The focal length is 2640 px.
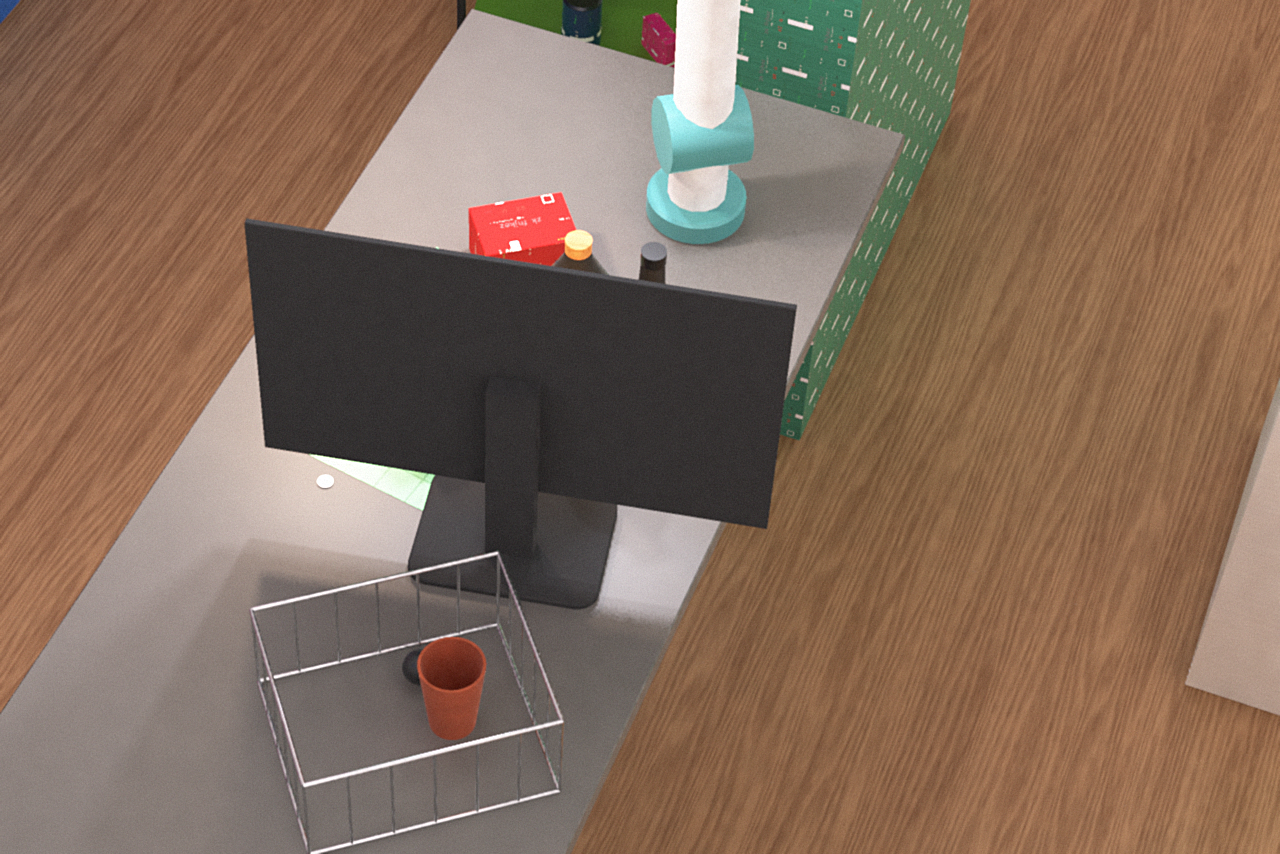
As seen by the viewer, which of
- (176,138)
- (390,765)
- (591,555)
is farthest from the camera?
(176,138)

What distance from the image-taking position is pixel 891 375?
14.658 ft

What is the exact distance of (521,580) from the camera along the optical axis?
2976mm

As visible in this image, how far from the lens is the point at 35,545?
414.4 cm

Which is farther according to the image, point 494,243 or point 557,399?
point 494,243

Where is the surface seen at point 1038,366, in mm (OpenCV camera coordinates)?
(679, -103, 4497)

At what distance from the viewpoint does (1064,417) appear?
442.4 centimetres

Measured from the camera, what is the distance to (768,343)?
270.5 cm

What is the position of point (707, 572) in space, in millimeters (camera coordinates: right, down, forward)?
(107, 230, 4172)

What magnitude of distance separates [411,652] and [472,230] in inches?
25.16

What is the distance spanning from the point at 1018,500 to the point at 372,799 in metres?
1.779

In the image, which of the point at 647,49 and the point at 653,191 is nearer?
the point at 653,191

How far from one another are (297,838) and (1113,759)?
1.625m

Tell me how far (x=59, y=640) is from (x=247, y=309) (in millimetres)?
1651

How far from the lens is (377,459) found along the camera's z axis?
2953 millimetres

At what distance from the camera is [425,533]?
3.014 m

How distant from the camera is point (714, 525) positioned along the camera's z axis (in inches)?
120.28
